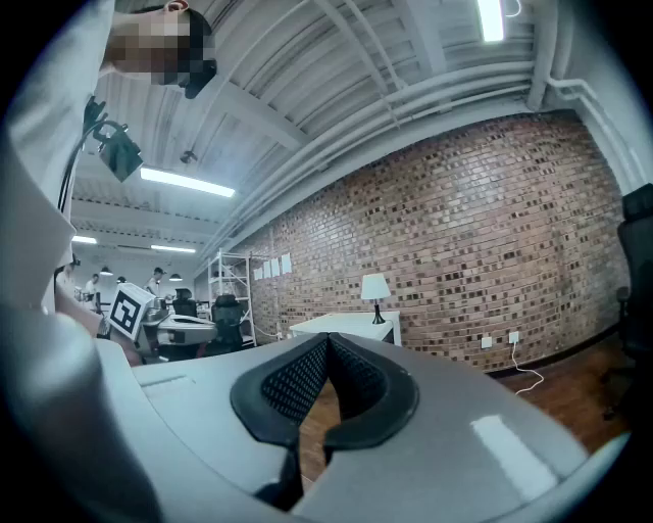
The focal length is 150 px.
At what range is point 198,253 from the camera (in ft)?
14.593

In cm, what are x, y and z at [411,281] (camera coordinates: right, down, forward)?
(74.5, 22.0, 126.4)

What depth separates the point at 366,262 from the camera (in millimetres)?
1538

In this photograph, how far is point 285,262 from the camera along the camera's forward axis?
230.3 cm

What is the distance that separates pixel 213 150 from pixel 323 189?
164.6 centimetres

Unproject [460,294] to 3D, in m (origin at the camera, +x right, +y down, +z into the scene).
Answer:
(1.082, 0.310, 1.009)

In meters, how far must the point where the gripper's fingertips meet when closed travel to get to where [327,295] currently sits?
1.738

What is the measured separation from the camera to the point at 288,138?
57.29 inches

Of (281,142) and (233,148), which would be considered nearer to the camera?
(281,142)

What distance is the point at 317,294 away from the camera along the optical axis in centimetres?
187.6

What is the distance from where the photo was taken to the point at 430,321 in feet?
3.709

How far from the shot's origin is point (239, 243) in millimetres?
3474

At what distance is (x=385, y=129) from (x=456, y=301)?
1.769 metres

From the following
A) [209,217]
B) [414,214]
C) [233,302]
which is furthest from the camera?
[209,217]

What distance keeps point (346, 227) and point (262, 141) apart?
1.601 m

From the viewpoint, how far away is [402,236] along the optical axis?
1.345m

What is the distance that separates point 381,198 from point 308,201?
105.7 centimetres

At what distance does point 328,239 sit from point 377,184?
845 mm

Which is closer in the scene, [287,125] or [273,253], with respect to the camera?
[287,125]

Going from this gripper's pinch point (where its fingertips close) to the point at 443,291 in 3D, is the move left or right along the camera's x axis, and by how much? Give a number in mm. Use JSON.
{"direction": "right", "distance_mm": 971}

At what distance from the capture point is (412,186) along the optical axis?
1308mm

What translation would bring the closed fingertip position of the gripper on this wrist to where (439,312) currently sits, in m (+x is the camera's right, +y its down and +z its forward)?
(0.946, 0.415, 0.988)

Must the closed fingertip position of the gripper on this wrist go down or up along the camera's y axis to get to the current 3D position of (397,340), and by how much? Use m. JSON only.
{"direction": "down", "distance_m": 0.684}

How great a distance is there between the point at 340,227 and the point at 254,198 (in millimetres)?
1693

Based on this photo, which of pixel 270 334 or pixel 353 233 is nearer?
pixel 353 233

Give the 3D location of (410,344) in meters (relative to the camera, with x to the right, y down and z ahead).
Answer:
(0.753, 0.803, 1.194)

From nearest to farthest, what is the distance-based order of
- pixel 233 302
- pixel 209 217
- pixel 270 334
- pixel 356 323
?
pixel 356 323
pixel 233 302
pixel 270 334
pixel 209 217
